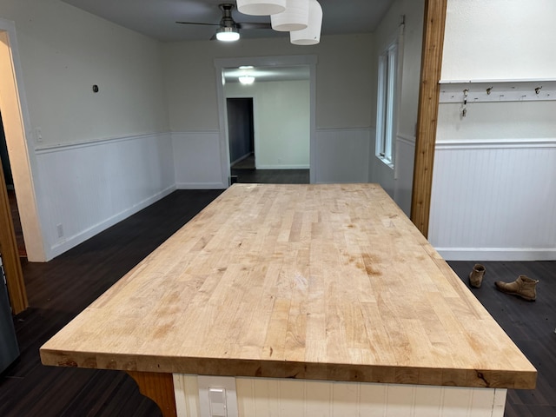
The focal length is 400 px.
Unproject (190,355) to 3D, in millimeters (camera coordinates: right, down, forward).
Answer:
(-191, 322, 866)

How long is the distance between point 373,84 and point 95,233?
14.2ft

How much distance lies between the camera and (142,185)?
5.52 metres

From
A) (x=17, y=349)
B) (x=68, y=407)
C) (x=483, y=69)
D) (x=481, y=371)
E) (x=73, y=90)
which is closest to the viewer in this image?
(x=481, y=371)

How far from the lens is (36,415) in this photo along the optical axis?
68.7 inches

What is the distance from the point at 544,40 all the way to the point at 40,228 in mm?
4382

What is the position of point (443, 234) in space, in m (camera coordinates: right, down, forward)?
(1.41, 0.23, 3.38)

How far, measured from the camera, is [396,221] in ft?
6.18

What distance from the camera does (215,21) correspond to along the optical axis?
4926 mm

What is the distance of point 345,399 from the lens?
36.6 inches

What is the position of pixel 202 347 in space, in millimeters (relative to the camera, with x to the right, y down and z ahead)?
(-169, 313, 891)

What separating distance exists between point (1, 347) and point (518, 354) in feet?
7.43

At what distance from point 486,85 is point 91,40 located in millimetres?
3993

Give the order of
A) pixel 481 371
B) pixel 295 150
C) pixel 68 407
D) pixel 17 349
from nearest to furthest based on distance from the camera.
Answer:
pixel 481 371 < pixel 68 407 < pixel 17 349 < pixel 295 150

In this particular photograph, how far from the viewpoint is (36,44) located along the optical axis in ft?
11.5

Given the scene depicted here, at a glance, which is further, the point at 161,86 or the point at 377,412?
the point at 161,86

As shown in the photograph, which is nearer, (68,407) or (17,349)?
(68,407)

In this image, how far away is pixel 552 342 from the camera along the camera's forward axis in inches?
86.2

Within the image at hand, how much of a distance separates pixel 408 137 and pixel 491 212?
941 millimetres

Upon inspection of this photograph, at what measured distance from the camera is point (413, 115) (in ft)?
11.2

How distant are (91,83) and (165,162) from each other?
2.11m

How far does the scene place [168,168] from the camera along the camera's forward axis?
6.50m

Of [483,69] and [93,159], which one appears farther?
[93,159]
